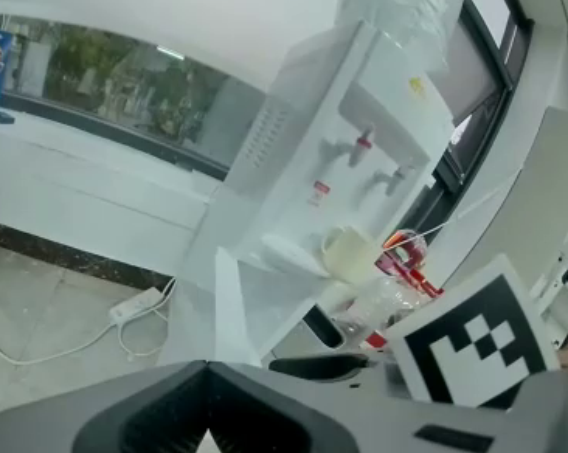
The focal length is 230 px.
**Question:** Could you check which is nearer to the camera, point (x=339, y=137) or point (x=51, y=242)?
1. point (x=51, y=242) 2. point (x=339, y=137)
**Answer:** 2

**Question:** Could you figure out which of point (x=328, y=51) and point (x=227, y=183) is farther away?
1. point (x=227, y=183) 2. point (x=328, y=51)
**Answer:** 1

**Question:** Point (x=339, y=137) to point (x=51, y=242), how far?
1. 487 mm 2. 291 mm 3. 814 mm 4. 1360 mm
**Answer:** 3

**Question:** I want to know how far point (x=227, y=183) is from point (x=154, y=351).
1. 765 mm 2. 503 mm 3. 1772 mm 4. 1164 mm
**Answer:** 2

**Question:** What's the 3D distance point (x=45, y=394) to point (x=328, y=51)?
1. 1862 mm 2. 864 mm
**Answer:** 2

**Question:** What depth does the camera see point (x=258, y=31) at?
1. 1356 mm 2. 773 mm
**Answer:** 2

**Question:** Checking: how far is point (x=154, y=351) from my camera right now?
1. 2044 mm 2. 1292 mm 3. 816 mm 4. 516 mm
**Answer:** 4

